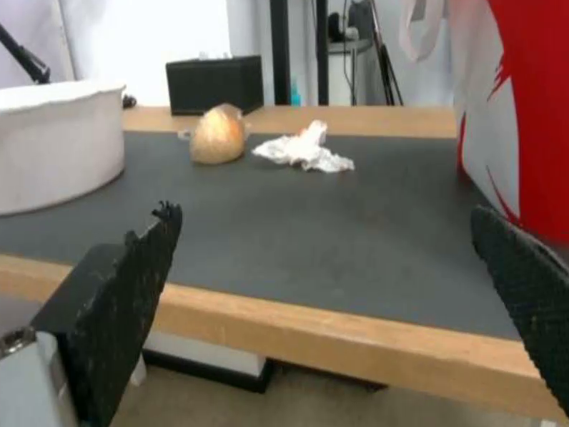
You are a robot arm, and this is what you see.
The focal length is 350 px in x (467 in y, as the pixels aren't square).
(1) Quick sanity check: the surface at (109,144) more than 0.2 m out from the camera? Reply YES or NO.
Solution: YES
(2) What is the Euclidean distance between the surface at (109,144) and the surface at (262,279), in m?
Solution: 0.30 m
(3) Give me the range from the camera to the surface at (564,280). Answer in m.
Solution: 0.08 m
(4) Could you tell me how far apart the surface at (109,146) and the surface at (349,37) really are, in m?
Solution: 1.91 m
